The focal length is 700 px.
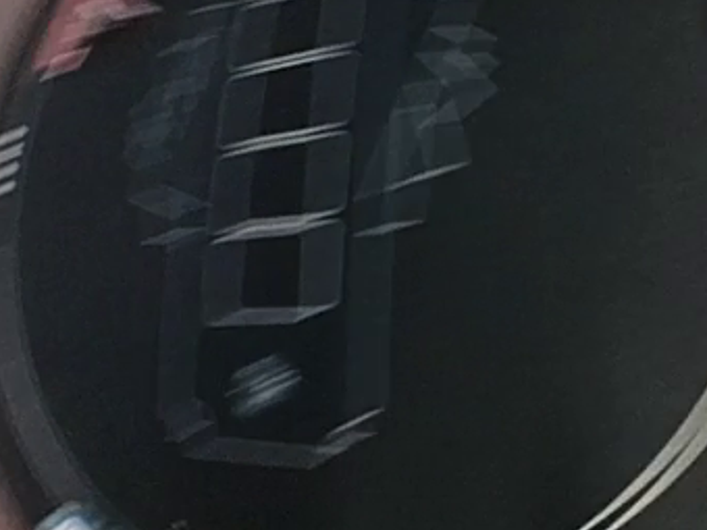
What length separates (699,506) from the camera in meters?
0.176

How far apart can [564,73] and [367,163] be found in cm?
7.9

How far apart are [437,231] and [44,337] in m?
0.209

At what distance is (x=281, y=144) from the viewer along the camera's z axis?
10.93 inches

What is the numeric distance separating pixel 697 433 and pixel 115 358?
23.4 centimetres

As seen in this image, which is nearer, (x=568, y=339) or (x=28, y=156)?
(x=568, y=339)

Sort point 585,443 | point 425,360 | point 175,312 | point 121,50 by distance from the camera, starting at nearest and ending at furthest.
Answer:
1. point 585,443
2. point 425,360
3. point 175,312
4. point 121,50

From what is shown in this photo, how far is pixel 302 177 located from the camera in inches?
10.58

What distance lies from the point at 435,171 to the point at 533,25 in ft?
0.211

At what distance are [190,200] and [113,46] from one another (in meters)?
0.121

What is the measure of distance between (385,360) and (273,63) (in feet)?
0.453

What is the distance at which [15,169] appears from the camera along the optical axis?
37.2 cm

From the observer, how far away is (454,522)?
211mm

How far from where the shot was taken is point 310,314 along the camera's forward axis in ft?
0.830

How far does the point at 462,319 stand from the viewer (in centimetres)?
22.5

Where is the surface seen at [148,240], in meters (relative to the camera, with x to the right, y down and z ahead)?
(-0.091, -0.010, 0.303)

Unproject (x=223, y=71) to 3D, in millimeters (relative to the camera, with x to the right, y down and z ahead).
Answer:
(-60, -85, 304)

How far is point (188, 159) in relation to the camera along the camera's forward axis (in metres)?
0.302

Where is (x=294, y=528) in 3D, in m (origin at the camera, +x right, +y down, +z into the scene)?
(-0.023, 0.093, 0.238)

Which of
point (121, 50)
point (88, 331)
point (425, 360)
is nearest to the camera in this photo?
point (425, 360)

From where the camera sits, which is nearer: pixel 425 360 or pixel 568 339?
pixel 568 339

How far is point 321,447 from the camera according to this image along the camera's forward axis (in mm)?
240

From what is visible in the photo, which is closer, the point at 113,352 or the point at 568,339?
the point at 568,339
